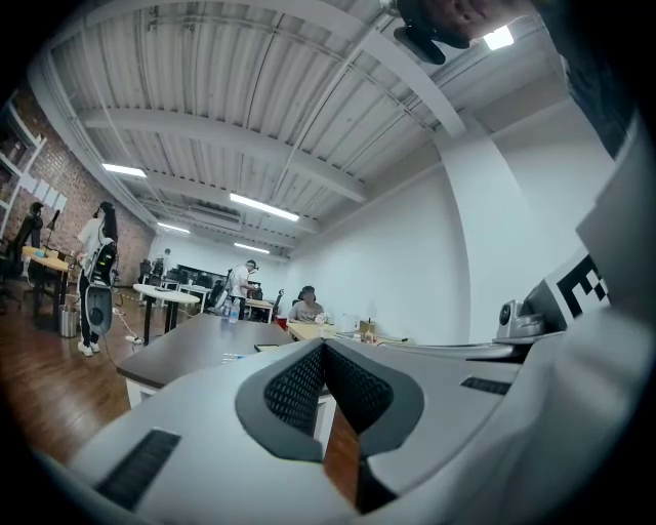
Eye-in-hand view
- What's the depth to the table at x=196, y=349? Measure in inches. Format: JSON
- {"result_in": 21.2}
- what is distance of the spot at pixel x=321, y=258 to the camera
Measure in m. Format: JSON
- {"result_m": 3.724}
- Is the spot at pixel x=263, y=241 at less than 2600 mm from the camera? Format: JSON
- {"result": false}
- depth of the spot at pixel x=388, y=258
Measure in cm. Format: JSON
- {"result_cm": 202.4}
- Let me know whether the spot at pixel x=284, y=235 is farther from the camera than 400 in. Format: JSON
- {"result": false}
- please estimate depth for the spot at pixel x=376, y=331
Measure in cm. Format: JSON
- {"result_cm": 188.2}
